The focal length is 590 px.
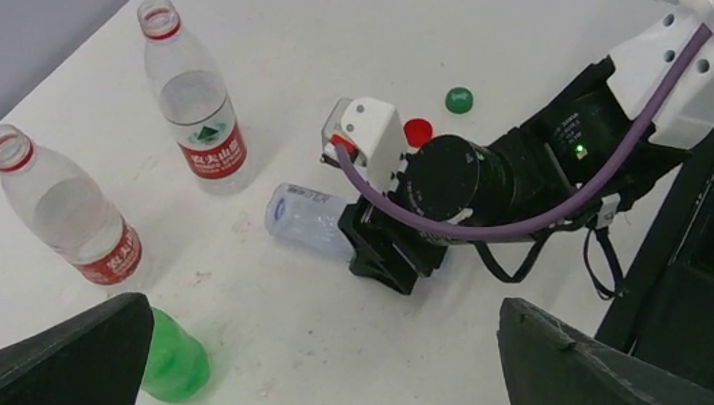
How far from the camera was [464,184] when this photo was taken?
35.5 centimetres

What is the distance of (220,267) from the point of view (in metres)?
0.591

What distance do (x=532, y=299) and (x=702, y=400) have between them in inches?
19.28

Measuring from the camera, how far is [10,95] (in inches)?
28.17

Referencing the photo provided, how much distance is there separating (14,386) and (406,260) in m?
0.422

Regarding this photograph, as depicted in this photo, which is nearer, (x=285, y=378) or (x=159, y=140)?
(x=285, y=378)

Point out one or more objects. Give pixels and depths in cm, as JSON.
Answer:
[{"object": "smooth green bottle", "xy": [174, 363], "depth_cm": 45.6}]

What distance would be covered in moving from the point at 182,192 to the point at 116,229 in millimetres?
135

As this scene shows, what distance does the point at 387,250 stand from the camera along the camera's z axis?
1.575ft

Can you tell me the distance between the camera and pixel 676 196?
1.972ft

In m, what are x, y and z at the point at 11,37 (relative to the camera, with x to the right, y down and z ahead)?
(-0.402, -0.192, 0.682)

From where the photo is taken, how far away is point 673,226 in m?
0.585

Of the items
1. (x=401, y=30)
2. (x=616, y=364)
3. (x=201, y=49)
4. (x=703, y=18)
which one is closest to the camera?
(x=616, y=364)

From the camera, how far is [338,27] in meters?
0.747

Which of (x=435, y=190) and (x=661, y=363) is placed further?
(x=661, y=363)

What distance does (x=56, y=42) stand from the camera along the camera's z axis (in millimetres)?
738

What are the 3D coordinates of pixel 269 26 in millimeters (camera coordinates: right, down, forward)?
(-111, -221, 755)

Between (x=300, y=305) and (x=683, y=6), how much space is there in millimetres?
391
